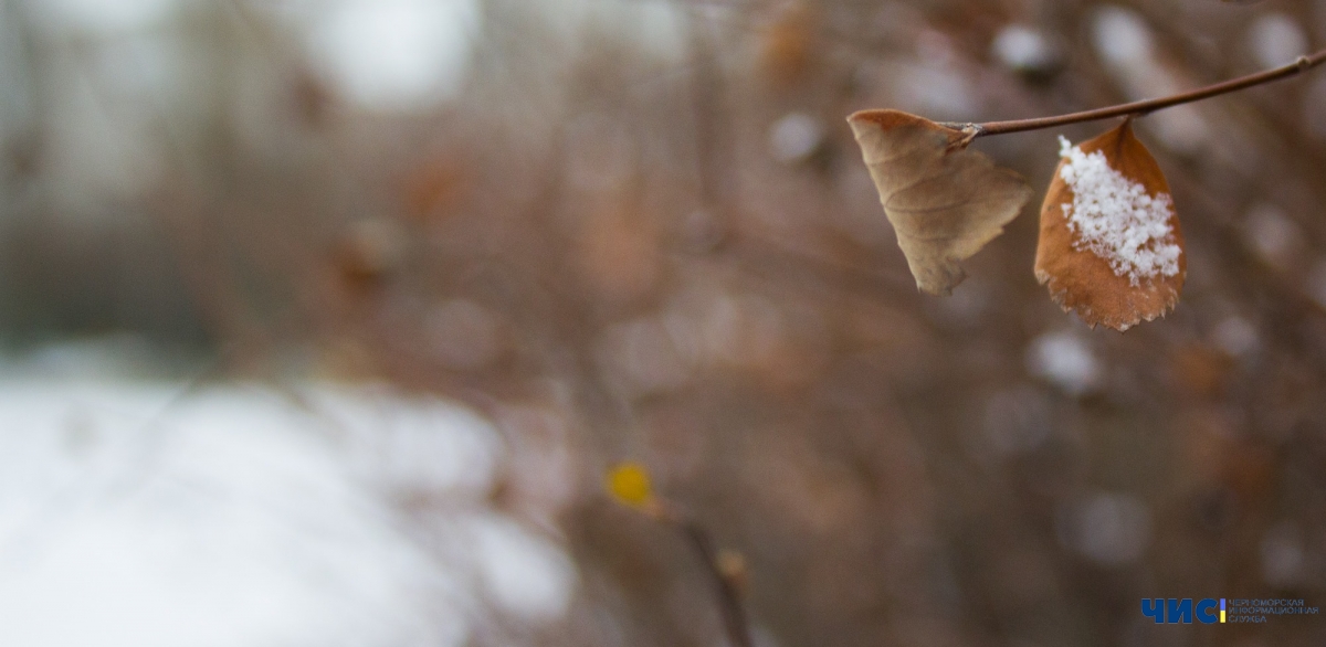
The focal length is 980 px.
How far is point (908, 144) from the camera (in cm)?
12.0
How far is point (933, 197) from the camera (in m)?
0.121
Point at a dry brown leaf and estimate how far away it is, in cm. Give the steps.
Position in the image: (1123, 244)
Edge pixels: (1107, 133), (1115, 329)
Apparent size = sqrt((1115 - 1107)^2 + (329 - 133)^2) = 196 px
Physical size ≈ 2.4 cm
Distance from the camera = focal length * physical size / apparent size = 980 * 2.4 / 196 = 12.0 cm
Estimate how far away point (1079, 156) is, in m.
0.122
